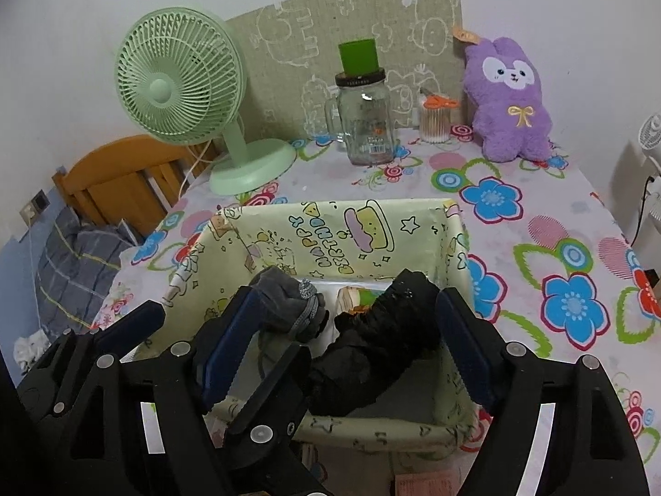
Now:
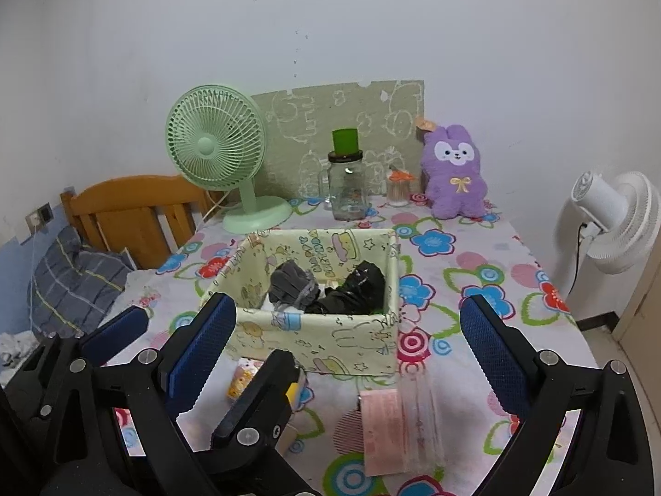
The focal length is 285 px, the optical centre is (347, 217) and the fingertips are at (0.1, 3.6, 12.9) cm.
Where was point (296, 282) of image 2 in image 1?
[284, 310]
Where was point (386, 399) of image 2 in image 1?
[433, 488]
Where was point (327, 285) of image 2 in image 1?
[342, 286]
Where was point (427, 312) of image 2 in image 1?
[499, 326]
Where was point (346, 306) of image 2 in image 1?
[373, 369]
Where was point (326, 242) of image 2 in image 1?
[335, 223]
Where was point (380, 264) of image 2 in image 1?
[428, 262]
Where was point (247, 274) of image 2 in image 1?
[212, 284]
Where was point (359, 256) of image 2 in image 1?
[393, 244]
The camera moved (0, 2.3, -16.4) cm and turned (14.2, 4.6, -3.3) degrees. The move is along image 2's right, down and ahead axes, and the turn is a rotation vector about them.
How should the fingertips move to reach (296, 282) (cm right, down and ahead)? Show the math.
In image 1: (284, 310)
Lens distortion: small
Without the rotation = (284, 310) rotated by (-14.2, -4.6, 3.3) degrees = (242, 395)
Shift in y = 395 - 282 = 113 px
Pixels from centre = 395 - 217 = 178 px
Depth = (focal length * move down - pixels from centre * move ahead) / shift = (285 * 2.3 - 178 * (-16.4)) / 113 = (655.5 - (-2919.2)) / 113 = 3574.7 / 113 = 31.6 cm
Right of the camera ≈ -5.8 cm
Down from the camera ≈ 7.5 cm
From the fingertips = (right, down, depth) - fingertips = (-5.8, 7.5, 31.6) - (0.1, 3.6, 12.9) = (-5.9, 3.9, 18.7) cm
Between the fingers? no
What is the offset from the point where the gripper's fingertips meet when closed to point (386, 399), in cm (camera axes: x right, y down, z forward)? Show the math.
In image 1: (433, 488)
Lens distortion: too large to triangulate
Estimated depth ≈ 23.5 cm
Right of the camera ≈ 3.8 cm
Down from the camera ≈ 17.8 cm
From the fingertips = (right, down, depth) - fingertips = (3.8, 17.8, 23.5) - (0.1, 3.6, 12.9) = (3.7, 14.2, 10.6) cm
Between the fingers? no
